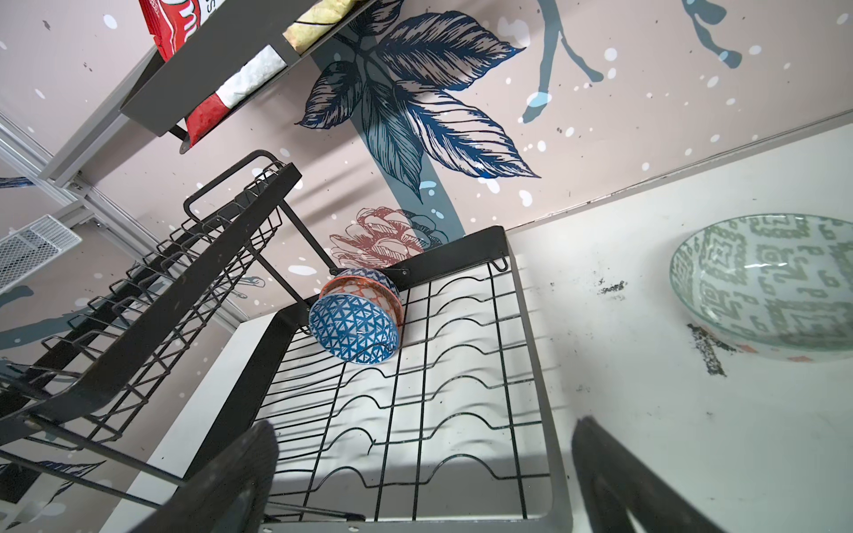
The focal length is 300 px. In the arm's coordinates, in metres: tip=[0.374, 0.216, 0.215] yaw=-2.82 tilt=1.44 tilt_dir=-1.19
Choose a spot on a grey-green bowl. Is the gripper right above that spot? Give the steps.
Grey-green bowl: pixel (766, 286)
Spot straight below the gripper: below the image
Error right in the image ≈ 0.229 m
Error up in the image ≈ 0.139 m
Image right, in the arm's axes = (cos(yaw), sin(yaw)) = (cos(-2.82), sin(-2.82)) = (-0.949, -0.316)
Image up, in the arm's axes = (-sin(yaw), cos(yaw)) = (0.316, -0.949)
Move = error right × image right + error up × image up = 0.229 × (-0.949, -0.316) + 0.139 × (0.316, -0.949) = (-0.173, -0.204) m
Goal = tip + move = (0.374, 0.216) + (-0.173, -0.204) = (0.201, 0.012) m
Length of the move = √((-0.173)² + (-0.204)²) = 0.267 m
Lined up (within 0.02 m)? 0.267 ≥ 0.02, so no
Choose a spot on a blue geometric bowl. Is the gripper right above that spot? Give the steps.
Blue geometric bowl: pixel (353, 334)
Spot straight below the gripper: below the image
Error right in the image ≈ -0.165 m
Error up in the image ≈ 0.217 m
Image right, in the arm's axes = (cos(yaw), sin(yaw)) = (cos(-2.82), sin(-2.82)) = (-0.949, -0.316)
Image up, in the arm's axes = (-sin(yaw), cos(yaw)) = (0.316, -0.949)
Move = error right × image right + error up × image up = -0.165 × (-0.949, -0.316) + 0.217 × (0.316, -0.949) = (0.225, -0.154) m
Goal = tip + move = (0.374, 0.216) + (0.225, -0.154) = (0.599, 0.062) m
Length of the move = √(0.225² + (-0.154)²) = 0.273 m
Lined up (within 0.02 m)? 0.273 ≥ 0.02, so no
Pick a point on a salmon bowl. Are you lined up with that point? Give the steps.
Salmon bowl: pixel (364, 289)
Spot straight below the gripper: below the image
Error right in the image ≈ -0.124 m
Error up in the image ≈ 0.233 m
Image right, in the arm's axes = (cos(yaw), sin(yaw)) = (cos(-2.82), sin(-2.82)) = (-0.949, -0.316)
Image up, in the arm's axes = (-sin(yaw), cos(yaw)) = (0.316, -0.949)
Move = error right × image right + error up × image up = -0.124 × (-0.949, -0.316) + 0.233 × (0.316, -0.949) = (0.191, -0.182) m
Goal = tip + move = (0.374, 0.216) + (0.191, -0.182) = (0.565, 0.034) m
Length of the move = √(0.191² + (-0.182)²) = 0.264 m
Lined up (within 0.02 m)? 0.264 ≥ 0.02, so no
